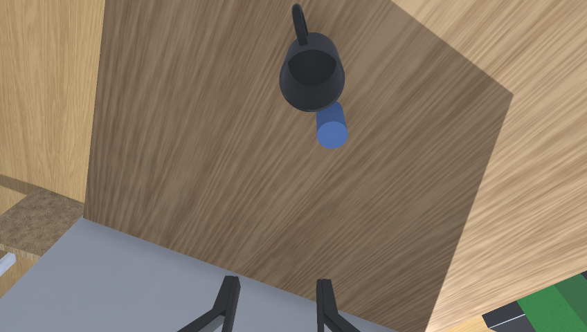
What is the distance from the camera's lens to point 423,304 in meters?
0.697

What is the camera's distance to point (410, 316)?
2.423 ft

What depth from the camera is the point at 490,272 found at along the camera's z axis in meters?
0.595

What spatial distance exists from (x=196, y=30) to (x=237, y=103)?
0.350 ft

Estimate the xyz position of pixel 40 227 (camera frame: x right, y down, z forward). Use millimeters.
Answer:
(-1607, 393, 1634)

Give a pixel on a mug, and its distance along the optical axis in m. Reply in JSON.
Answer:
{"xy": [311, 69], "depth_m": 0.351}

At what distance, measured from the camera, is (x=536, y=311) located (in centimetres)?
99.4

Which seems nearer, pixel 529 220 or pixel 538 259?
pixel 529 220

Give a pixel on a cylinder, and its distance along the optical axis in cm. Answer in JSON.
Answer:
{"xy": [331, 126], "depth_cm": 32.4}

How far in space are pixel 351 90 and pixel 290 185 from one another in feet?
0.666

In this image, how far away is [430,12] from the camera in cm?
30.8

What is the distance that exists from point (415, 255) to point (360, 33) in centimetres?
48.5

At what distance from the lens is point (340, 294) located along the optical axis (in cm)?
69.2

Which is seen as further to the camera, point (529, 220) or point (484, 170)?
point (529, 220)

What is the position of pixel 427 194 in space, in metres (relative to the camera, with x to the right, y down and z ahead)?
(0.245, 0.051, 0.471)

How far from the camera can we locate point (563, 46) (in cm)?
32.0

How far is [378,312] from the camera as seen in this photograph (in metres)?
0.739

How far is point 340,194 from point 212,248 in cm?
33.9
